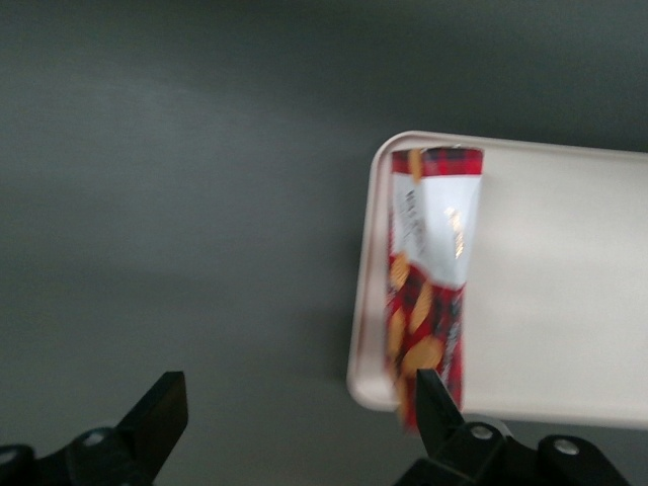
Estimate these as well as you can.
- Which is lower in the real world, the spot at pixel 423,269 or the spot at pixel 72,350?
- the spot at pixel 72,350
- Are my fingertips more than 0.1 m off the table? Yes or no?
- yes
